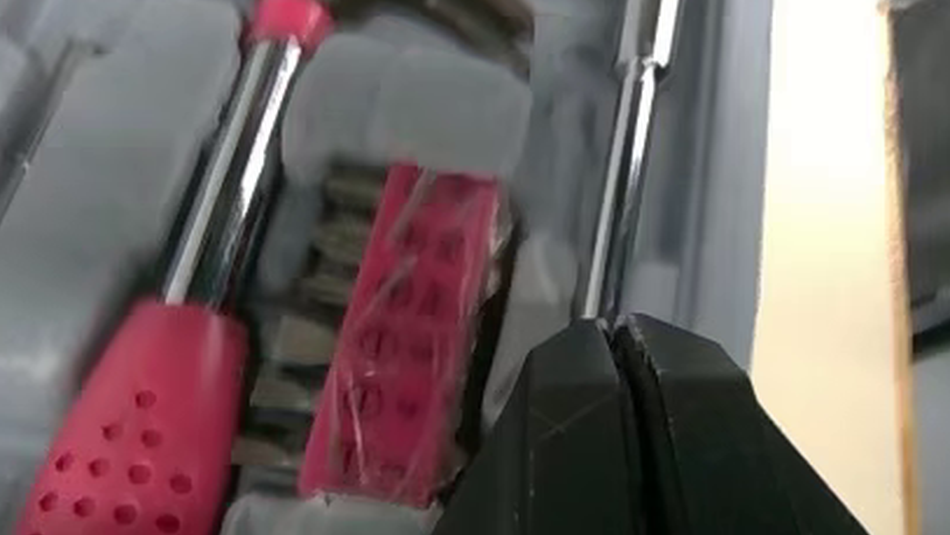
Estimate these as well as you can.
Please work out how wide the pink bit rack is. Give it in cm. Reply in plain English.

The pink bit rack measures 1.7 centimeters across.

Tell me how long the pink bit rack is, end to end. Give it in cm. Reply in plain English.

The span of the pink bit rack along its longest direction is 4.4 centimeters.

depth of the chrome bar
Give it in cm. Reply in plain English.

Along the camera's viewing axis, the chrome bar is 13.8 centimeters out.

